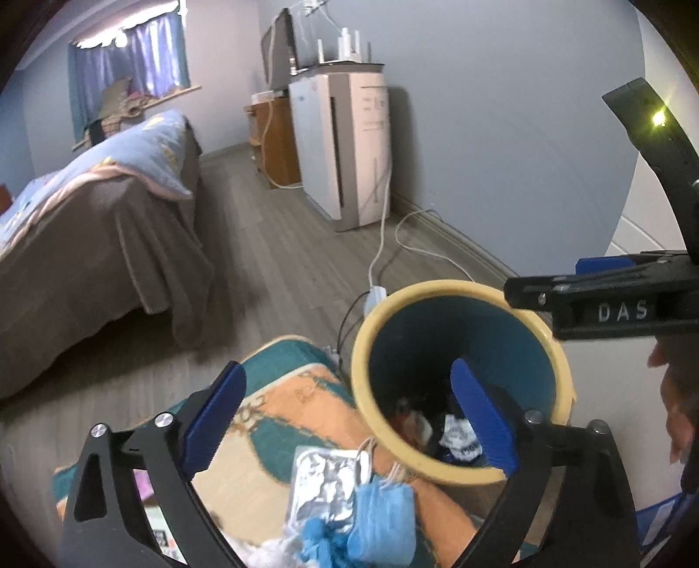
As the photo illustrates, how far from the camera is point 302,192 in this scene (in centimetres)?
127.7

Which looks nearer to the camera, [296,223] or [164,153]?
[164,153]

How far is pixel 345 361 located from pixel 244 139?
9.389ft

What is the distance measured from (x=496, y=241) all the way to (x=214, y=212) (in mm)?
1268

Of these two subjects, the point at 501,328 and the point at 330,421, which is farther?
the point at 501,328

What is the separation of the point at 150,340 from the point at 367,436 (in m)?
0.721

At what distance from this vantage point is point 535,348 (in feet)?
0.921

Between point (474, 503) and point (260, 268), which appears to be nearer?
point (474, 503)

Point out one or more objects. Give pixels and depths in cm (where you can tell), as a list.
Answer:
- silver foil wrapper (323, 485): 18.7 cm
- rug (284, 402): 26.0 cm
- blue face mask (385, 520)

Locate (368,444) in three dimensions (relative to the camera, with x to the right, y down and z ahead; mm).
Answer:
(17, 146, 222)

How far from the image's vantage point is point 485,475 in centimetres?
16.1

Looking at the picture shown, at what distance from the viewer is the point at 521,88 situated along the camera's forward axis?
0.367 metres

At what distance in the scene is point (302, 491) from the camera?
7.26 inches

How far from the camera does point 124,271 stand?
1.464ft

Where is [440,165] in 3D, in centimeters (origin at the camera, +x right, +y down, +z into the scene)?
(27.6, -37.6, 73.1)

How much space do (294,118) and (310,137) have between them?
0.199 m

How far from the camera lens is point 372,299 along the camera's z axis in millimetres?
620

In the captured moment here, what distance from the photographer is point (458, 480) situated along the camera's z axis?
16.2 centimetres
